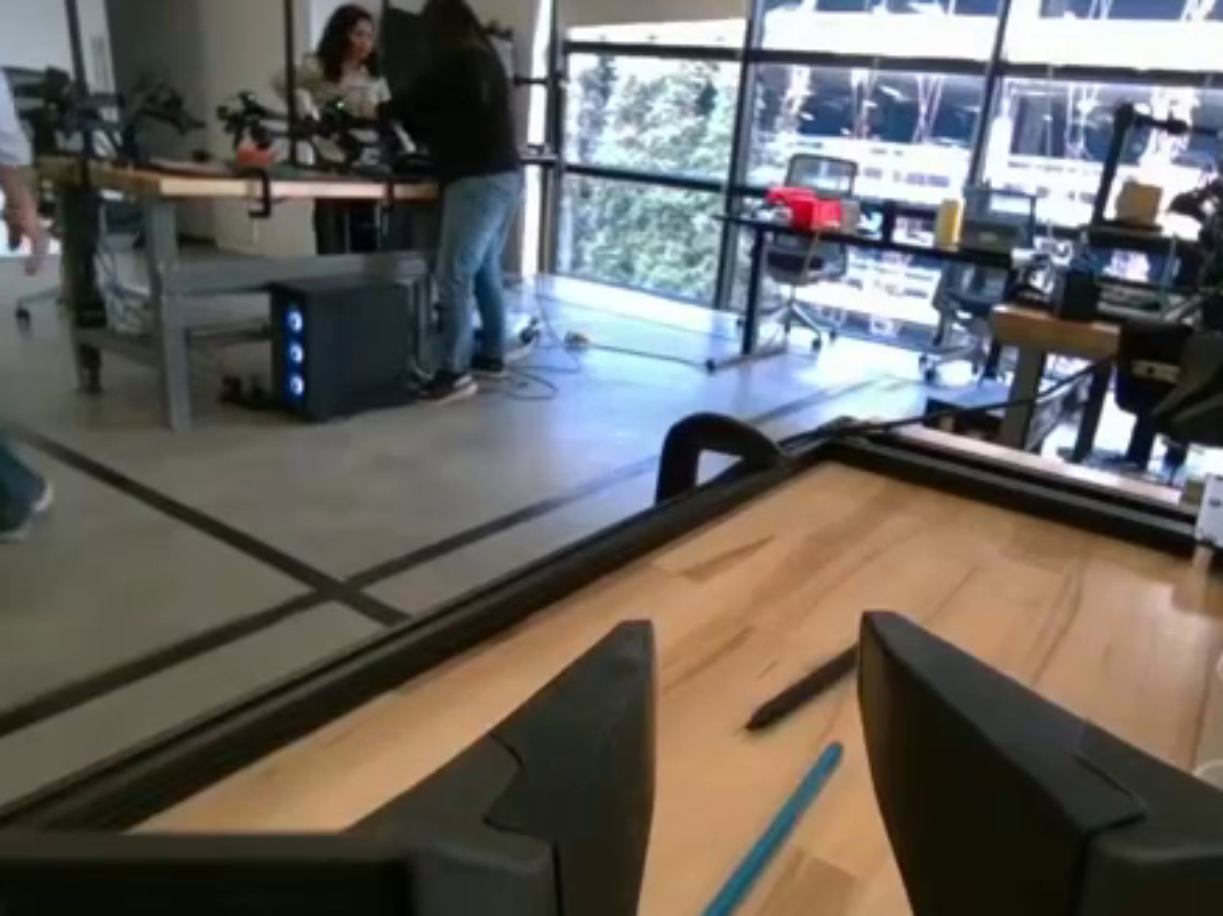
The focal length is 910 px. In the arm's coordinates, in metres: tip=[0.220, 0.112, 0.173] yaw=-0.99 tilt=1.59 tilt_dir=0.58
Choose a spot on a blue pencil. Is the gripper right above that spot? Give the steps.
Blue pencil: pixel (752, 867)
Going straight down, the gripper lands: below the picture
Offset right in the picture ~ 0.041 m
Offset up in the picture ~ 0.175 m
Picture right, in the arm's axes = (cos(yaw), sin(yaw)) = (cos(-0.99), sin(-0.99)) = (0.549, -0.836)
Picture up, in the arm's axes = (-sin(yaw), cos(yaw)) = (0.836, 0.549)
Move = offset right * picture right + offset up * picture up = 0.041 * (0.549, -0.836) + 0.175 * (0.836, 0.549) = (0.169, 0.062) m
New position = tip + move = (0.220, 0.112) + (0.169, 0.062) = (0.389, 0.174) m
Distance to move = sqrt(0.169**2 + 0.062**2) = 0.180 m
Lined up (within 0.02 m)? 0.180 >= 0.02, so no
